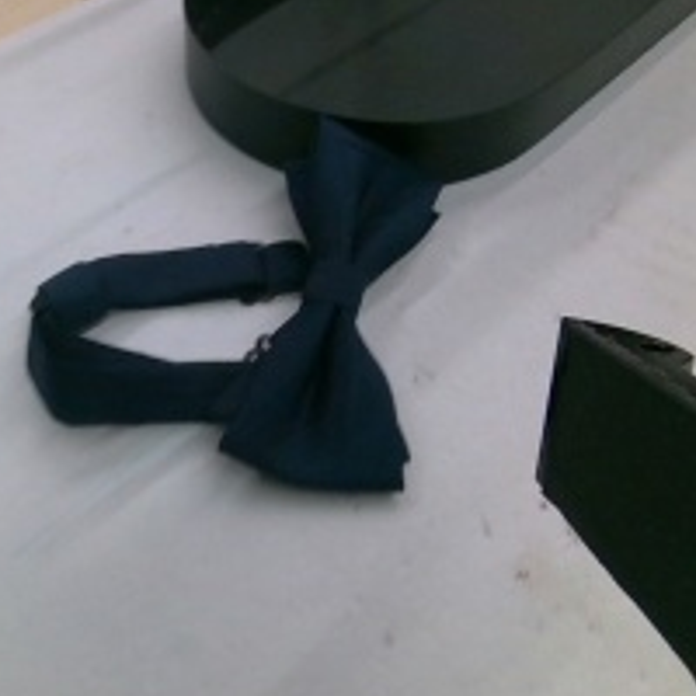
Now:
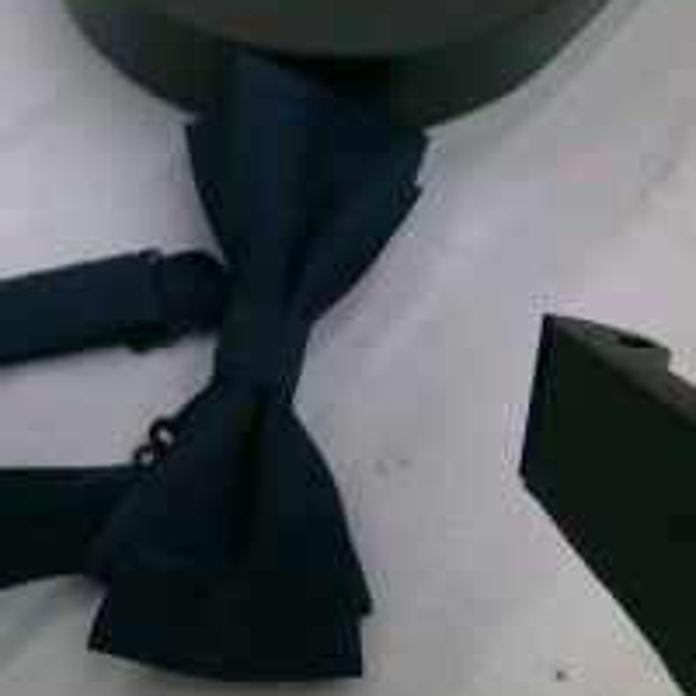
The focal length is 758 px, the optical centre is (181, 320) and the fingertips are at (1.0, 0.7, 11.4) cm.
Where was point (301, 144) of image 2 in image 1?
[361, 174]
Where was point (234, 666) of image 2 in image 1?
[315, 478]
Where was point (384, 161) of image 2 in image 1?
[415, 191]
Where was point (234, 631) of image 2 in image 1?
[313, 458]
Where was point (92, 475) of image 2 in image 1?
[214, 366]
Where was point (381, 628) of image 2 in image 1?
[417, 470]
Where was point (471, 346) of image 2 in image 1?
[476, 310]
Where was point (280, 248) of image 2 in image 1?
[345, 228]
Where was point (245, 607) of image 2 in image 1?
[323, 441]
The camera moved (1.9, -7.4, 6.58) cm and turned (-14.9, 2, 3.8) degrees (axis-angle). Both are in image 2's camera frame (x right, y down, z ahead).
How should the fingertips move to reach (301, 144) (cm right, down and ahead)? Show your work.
Same point in image 1: (361, 174)
Lens distortion: small
Without the rotation = (361, 174) rotated by (14.9, -2, -3.8) degrees = (331, -57)
Disparity in y = -57 - 144 = -201 px
Pixels from centre = -57 - 320 = -377 px
Depth = (focal length * move down - pixels from centre * move ahead) / disparity = (758 * (-7.4) - (-377) * 6.58) / (-201) = (-5609.2 - (-2480.66)) / (-201) = -3128.54 / (-201) = 15.6 cm
Right of the camera = (x - centre x) * depth / focal length = (301 - 181) * 15.6 / 758 = 2.5 cm
Down from the camera = (y - centre y) * depth / focal length = (144 - 320) * 15.6 / 758 = -3.6 cm
Offset = (right, down, depth) - fingertips = (2.5, -3.6, 15.6) - (1.0, 0.7, 11.4) = (1.5, -4.3, 4.2) cm
Between the fingers? no
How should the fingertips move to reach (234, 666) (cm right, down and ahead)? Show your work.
Same point in image 1: (315, 478)
Lens distortion: small
Without the rotation = (315, 478) rotated by (14.9, -2, -3.8) degrees = (289, 270)
Disparity in y = 270 - 666 = -396 px
Pixels from centre = 270 - 320 = -50 px
Depth = (focal length * move down - pixels from centre * move ahead) / disparity = (758 * (-7.4) - (-50) * 6.58) / (-396) = (-5609.2 - (-329)) / (-396) = -5280.2 / (-396) = 13.3 cm
Right of the camera = (x - centre x) * depth / focal length = (234 - 181) * 13.3 / 758 = 0.9 cm
Down from the camera = (y - centre y) * depth / focal length = (666 - 320) * 13.3 / 758 = 6.1 cm
Offset = (right, down, depth) - fingertips = (0.9, 6.1, 13.3) - (1.0, 0.7, 11.4) = (-0.1, 5.4, 1.9) cm
Between the fingers? no
